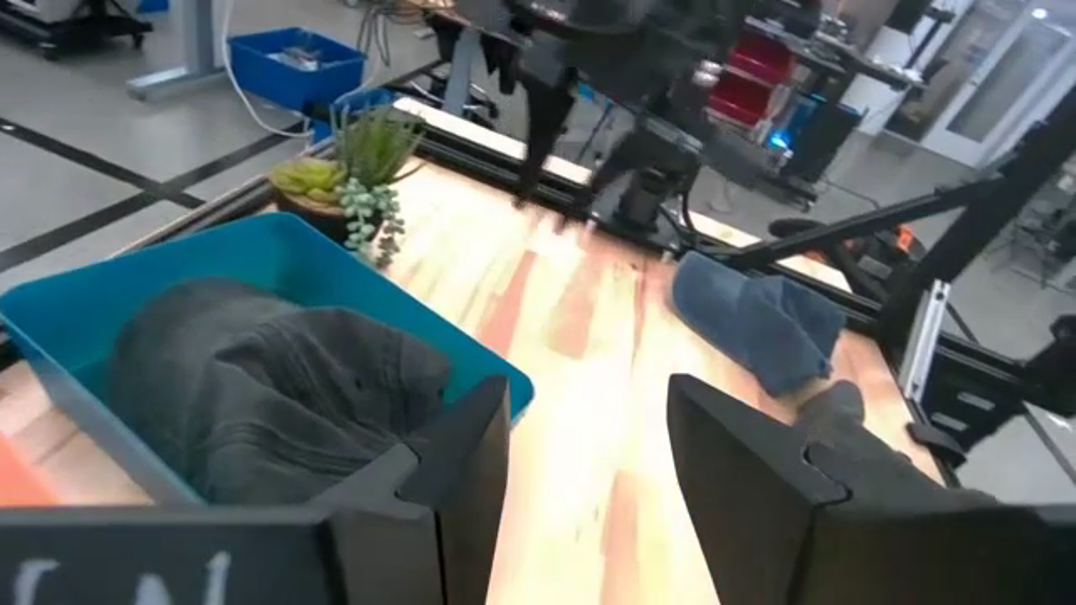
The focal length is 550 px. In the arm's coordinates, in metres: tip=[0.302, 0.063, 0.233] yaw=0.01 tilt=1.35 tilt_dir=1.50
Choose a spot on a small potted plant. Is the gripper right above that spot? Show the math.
Small potted plant: at (355, 168)
Going straight down, the gripper lands: below the image
Error right in the image ~ -0.140 m
Error up in the image ~ 0.382 m
Image right, in the arm's axes = (cos(yaw), sin(yaw)) = (cos(0.01), sin(0.01)) = (1.000, 0.010)
Image up, in the arm's axes = (-sin(yaw), cos(yaw)) = (-0.010, 1.000)
Move = error right * image right + error up * image up = -0.140 * (1.000, 0.010) + 0.382 * (-0.010, 1.000) = (-0.144, 0.381) m
New position = tip + move = (0.302, 0.063) + (-0.144, 0.381) = (0.158, 0.444) m
Distance to move = sqrt((-0.144)**2 + 0.381**2) = 0.407 m
Lined up (within 0.02 m)? 0.407 >= 0.02, so no
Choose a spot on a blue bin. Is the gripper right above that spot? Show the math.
Blue bin: at (100, 320)
Going straight down, the gripper lands: below the image
Error right in the image ~ -0.239 m
Error up in the image ~ 0.197 m
Image right, in the arm's axes = (cos(yaw), sin(yaw)) = (cos(0.01), sin(0.01)) = (1.000, 0.010)
Image up, in the arm's axes = (-sin(yaw), cos(yaw)) = (-0.010, 1.000)
Move = error right * image right + error up * image up = -0.239 * (1.000, 0.010) + 0.197 * (-0.010, 1.000) = (-0.241, 0.195) m
New position = tip + move = (0.302, 0.063) + (-0.241, 0.195) = (0.061, 0.258) m
Distance to move = sqrt((-0.241)**2 + 0.195**2) = 0.310 m
Lined up (within 0.02 m)? 0.310 >= 0.02, so no
